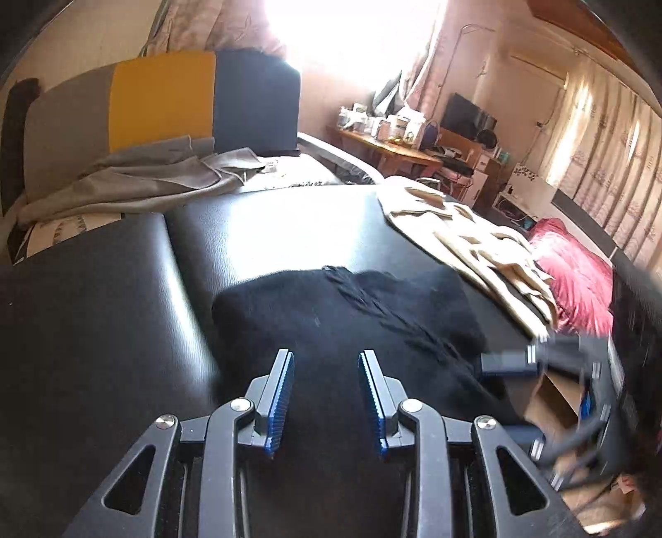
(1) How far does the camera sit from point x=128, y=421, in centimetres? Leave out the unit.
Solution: 13.8
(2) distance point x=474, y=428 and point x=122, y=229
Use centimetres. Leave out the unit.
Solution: 46.2
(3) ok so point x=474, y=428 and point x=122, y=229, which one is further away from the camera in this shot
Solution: point x=122, y=229
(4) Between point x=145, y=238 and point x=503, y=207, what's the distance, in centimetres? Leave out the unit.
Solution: 298.2
